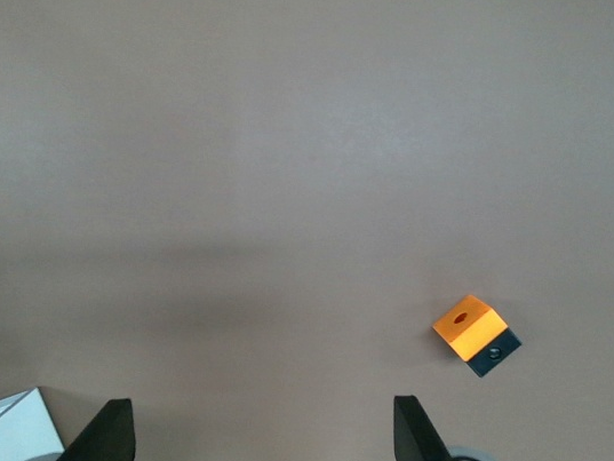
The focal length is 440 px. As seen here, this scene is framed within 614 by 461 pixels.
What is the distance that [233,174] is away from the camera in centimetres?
60.5

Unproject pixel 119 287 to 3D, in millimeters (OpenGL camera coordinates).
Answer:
(-266, -81, -617)

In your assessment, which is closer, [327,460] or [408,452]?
[408,452]

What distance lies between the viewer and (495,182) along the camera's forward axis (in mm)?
617

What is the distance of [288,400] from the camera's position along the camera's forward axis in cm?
64.6

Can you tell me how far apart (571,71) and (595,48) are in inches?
1.61

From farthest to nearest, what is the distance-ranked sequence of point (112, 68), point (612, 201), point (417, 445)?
1. point (612, 201)
2. point (112, 68)
3. point (417, 445)

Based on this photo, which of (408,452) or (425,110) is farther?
(425,110)

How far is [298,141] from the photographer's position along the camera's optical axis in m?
0.603

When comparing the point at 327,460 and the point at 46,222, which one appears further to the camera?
the point at 327,460

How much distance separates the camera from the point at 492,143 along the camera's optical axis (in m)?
0.610

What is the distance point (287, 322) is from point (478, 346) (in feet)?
0.839

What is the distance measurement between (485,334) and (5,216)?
2.183ft

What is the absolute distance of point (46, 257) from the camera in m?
0.608

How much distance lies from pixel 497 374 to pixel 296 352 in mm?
298

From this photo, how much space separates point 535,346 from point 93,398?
0.654 m

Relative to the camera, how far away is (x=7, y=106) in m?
0.584

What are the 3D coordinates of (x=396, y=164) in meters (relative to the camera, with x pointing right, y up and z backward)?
(0.121, 0.090, -0.610)

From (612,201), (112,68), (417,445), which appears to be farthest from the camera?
(612,201)

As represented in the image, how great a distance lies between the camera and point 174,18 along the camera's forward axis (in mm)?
578

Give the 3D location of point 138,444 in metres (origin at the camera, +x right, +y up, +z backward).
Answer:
(-0.253, -0.322, -0.646)

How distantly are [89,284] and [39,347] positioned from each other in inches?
4.86

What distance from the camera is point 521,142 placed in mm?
611
